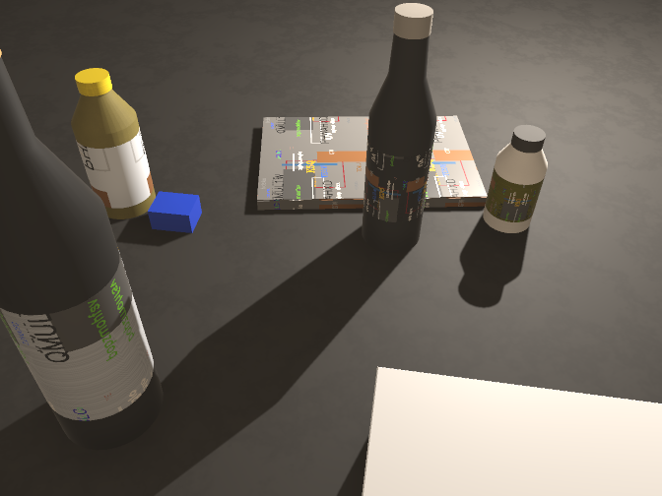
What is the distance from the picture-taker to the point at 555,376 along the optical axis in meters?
0.491

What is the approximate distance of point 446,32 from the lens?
99.3 centimetres

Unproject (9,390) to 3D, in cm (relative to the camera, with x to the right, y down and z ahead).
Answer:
(-25.4, 11.2, 47.7)

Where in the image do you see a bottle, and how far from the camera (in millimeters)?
[516, 181], 579 millimeters

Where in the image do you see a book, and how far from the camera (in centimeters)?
[337,160], 69.3 centimeters

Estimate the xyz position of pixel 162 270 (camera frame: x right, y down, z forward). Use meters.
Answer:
(-0.162, 0.021, 0.577)

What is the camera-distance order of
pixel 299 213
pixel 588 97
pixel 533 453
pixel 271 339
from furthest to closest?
1. pixel 588 97
2. pixel 299 213
3. pixel 271 339
4. pixel 533 453

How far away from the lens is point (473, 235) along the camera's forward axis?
61.9cm

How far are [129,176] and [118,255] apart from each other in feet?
0.831

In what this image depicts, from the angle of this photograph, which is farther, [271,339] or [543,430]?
[271,339]

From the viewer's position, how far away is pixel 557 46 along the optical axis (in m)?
0.960

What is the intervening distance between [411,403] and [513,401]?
6.5cm

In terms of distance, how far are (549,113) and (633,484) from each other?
1.894ft

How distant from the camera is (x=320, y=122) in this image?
754 mm

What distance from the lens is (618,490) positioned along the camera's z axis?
33.4cm

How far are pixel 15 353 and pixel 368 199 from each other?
335 mm

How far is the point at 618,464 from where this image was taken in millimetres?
346

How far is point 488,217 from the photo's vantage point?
62.8 centimetres
